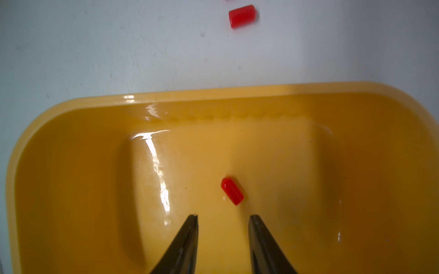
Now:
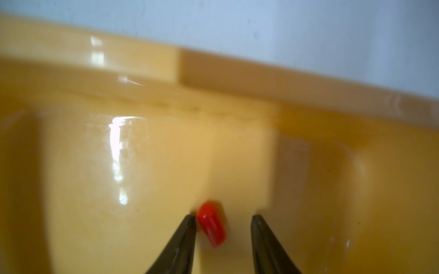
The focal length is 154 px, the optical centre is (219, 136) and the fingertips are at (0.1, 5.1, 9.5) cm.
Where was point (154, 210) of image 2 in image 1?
[195, 186]
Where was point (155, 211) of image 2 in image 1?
[196, 187]
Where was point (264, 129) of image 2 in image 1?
[255, 121]
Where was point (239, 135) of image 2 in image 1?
[240, 128]
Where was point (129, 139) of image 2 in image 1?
[176, 143]
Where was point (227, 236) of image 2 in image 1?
[244, 197]
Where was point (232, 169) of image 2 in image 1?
[239, 152]
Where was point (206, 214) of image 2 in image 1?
[227, 183]
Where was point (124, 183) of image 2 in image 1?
[176, 171]
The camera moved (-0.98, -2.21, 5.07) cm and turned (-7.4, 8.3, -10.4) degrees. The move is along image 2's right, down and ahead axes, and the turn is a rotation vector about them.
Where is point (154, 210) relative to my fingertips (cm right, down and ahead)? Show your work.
Same point in image 1: (195, 186)
Lens distortion: small
With the camera's turn undone = (195, 186) rotated by (7.4, -8.3, 10.4) degrees = (166, 159)
Disparity in y = 159 − 210 = -51 px
Pixels from centre = 159 − 136 = 23 px
Depth = (focal length × move down − pixels from centre × move ahead) ÷ disparity = (154 × (-2.21) − 23 × 5.07) ÷ (-51) = (-340.34 − 116.61) ÷ (-51) = -456.95 ÷ (-51) = 9.0 cm
Right of the camera ≈ -3.8 cm
Down from the camera ≈ 4.0 cm
Offset = (right, down, depth) − fingertips = (-3.8, 4.0, 9.0) − (0.1, 5.1, 9.5) = (-3.9, -1.1, -0.5) cm
Would closing now pinch that exact spot? maybe
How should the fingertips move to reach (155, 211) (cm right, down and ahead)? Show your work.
Same point in image 1: (196, 187)
Lens distortion: small
With the camera's turn undone = (196, 187) rotated by (7.4, -8.3, 10.4) degrees = (167, 160)
Disparity in y = 160 − 211 = -51 px
Pixels from centre = 160 − 136 = 24 px
Depth = (focal length × move down − pixels from centre × move ahead) ÷ disparity = (154 × (-2.21) − 24 × 5.07) ÷ (-51) = (-340.34 − 121.68) ÷ (-51) = -462.02 ÷ (-51) = 9.1 cm
Right of the camera ≈ -3.8 cm
Down from the camera ≈ 4.1 cm
Offset = (right, down, depth) − fingertips = (-3.8, 4.1, 9.1) − (0.1, 5.1, 9.5) = (-3.9, -1.0, -0.4) cm
Would closing now pinch that exact spot? maybe
